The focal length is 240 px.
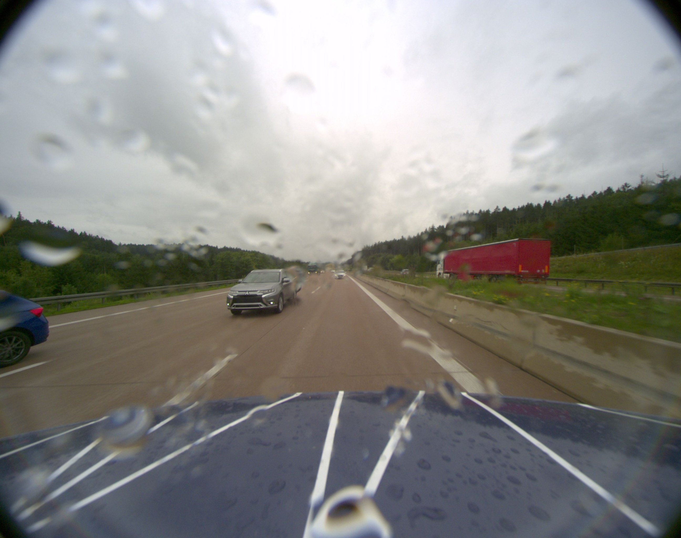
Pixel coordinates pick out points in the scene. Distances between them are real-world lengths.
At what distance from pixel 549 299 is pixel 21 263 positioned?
65.1m

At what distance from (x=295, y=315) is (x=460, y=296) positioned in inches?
222

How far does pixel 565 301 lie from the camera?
4.35 m

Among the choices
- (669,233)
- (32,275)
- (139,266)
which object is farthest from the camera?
(139,266)

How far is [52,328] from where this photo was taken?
16.2 feet

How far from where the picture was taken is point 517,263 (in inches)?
752

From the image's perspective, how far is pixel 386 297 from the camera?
13.3m

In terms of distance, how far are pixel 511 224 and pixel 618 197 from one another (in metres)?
15.6

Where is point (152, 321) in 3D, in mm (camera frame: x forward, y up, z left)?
(8886, -1837, 7027)

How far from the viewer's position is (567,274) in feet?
56.4

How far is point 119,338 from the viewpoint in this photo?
660cm

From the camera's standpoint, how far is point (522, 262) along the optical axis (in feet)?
61.0

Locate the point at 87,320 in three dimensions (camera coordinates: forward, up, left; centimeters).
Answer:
(952, -193, 1011)

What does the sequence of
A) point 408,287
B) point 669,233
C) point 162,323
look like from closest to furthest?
point 162,323 < point 408,287 < point 669,233

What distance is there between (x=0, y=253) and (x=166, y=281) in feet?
110

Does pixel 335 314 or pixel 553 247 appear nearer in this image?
pixel 335 314

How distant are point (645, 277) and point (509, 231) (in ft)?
114

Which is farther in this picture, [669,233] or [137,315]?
[669,233]

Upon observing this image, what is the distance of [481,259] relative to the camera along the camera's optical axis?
24.1 metres

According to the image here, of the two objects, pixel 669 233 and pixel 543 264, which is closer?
pixel 543 264

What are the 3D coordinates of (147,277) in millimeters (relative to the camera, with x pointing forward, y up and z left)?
(64767, -1409, 52686)

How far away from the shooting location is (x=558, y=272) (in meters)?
17.0

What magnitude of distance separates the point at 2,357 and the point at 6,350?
0.12 metres
